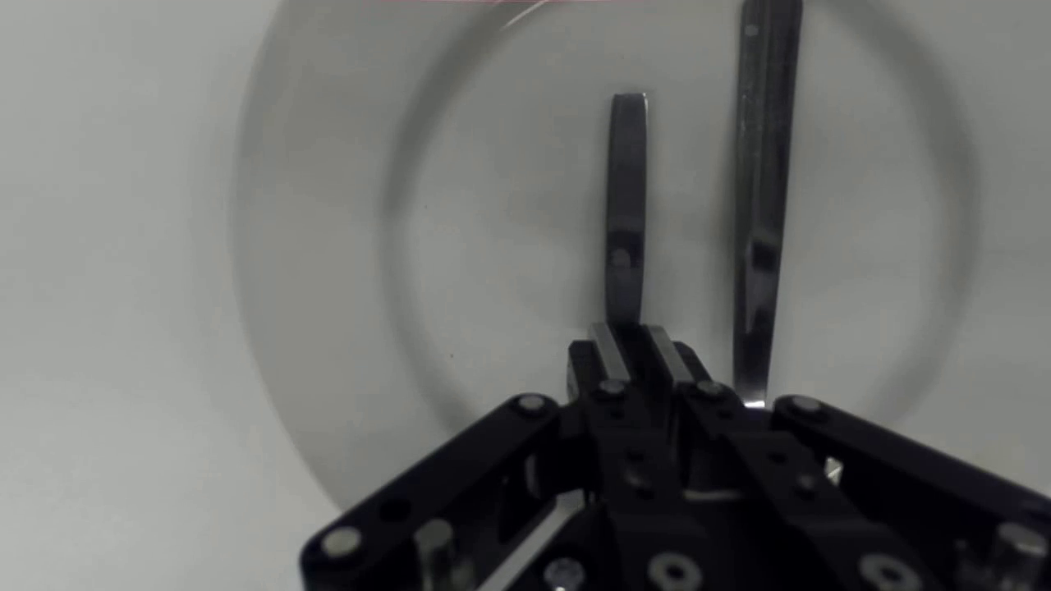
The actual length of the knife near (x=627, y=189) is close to 2.8 inches.
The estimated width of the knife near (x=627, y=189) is 0.5 inches.
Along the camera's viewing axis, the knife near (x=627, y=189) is 6.7 inches out.
